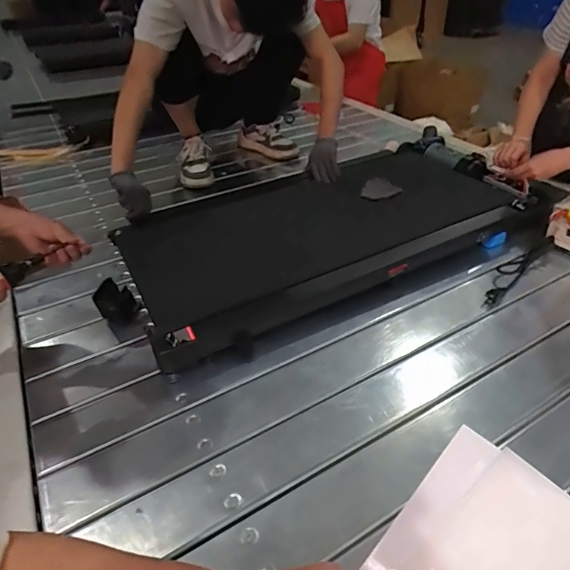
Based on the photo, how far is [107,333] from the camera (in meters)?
0.89

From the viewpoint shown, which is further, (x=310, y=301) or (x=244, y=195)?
(x=244, y=195)

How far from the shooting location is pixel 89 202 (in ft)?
4.47

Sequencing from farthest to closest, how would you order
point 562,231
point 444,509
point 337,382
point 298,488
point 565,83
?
1. point 565,83
2. point 562,231
3. point 337,382
4. point 298,488
5. point 444,509

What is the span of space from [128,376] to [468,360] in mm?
620

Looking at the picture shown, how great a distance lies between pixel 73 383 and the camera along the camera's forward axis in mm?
750

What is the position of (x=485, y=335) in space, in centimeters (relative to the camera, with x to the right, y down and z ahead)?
(39.6, 9.9, 83.9)

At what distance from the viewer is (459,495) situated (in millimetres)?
263

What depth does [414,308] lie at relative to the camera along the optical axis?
0.90 m

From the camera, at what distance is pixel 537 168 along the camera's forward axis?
111.0 centimetres

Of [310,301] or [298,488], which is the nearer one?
[298,488]

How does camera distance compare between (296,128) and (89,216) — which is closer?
(89,216)

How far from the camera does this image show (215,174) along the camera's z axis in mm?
1506

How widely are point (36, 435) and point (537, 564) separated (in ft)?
2.28

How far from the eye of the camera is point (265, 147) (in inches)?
65.30

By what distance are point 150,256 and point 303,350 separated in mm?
493

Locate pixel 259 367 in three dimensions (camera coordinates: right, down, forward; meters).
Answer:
(-0.046, 0.151, 0.777)

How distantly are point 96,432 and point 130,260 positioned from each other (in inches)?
19.08

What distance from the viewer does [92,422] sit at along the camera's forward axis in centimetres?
69.6

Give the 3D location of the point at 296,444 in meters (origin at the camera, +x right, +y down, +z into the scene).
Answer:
(0.018, 0.242, 0.647)

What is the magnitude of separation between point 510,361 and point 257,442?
1.595ft

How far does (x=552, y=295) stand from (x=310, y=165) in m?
0.73

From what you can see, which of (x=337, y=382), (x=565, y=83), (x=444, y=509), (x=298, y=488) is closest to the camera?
(x=444, y=509)
